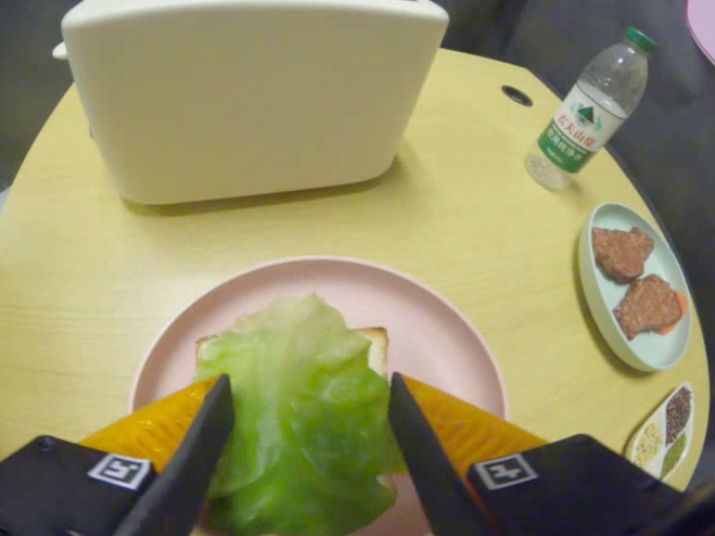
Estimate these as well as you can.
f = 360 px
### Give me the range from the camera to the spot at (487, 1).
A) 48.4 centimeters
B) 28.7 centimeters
A

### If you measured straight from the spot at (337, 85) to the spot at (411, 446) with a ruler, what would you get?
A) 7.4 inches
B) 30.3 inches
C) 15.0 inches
A

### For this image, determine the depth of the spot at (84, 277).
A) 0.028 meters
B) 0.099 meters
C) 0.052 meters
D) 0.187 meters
D

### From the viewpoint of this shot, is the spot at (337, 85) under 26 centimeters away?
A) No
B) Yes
B

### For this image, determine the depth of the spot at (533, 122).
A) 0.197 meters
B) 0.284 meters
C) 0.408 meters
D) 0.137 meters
C

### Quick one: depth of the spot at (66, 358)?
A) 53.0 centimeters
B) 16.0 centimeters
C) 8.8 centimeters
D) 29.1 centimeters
B

